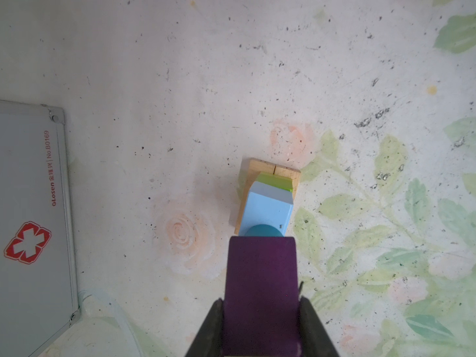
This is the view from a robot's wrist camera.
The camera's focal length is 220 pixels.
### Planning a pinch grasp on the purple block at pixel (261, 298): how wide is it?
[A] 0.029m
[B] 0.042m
[A]

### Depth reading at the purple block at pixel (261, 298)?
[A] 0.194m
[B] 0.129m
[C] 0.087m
[C]

